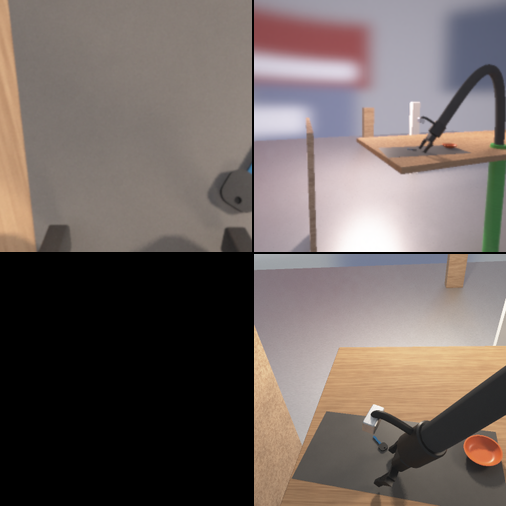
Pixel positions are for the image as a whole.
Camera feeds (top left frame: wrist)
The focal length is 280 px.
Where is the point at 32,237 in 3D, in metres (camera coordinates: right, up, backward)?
(-0.051, -0.060, -0.141)

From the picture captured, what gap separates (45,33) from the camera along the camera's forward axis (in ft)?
0.580

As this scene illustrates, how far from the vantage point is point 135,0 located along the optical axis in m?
0.183

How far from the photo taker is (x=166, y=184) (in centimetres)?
14.9

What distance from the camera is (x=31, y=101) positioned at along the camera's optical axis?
6.46 inches

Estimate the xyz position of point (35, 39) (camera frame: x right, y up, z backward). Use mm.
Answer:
(-55, 51, -176)

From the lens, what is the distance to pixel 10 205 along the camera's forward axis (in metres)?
0.147

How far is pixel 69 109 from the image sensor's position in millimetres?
162

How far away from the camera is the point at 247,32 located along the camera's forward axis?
0.176 m

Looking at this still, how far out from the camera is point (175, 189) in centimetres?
14.8

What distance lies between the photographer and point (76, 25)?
178 millimetres
